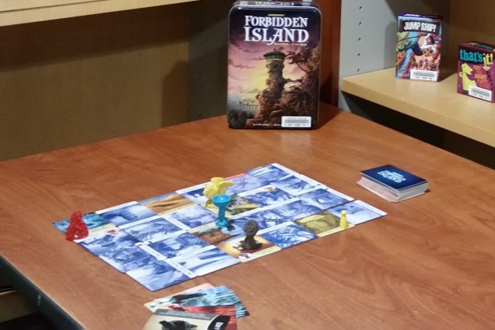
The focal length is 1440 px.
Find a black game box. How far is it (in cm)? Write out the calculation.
Pixel: (274, 64)
Endpoints: (273, 127), (274, 1)
Span in the image = sqrt((274 - 273)^2 + (127 - 1)^2) = 126 px
True span ≈ 21.9 cm
Depth = focal length * true span / span in the image = 1440 * 21.9 / 126 = 250.3 cm
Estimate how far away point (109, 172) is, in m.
2.35
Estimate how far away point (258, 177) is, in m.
2.33
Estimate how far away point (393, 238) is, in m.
2.15
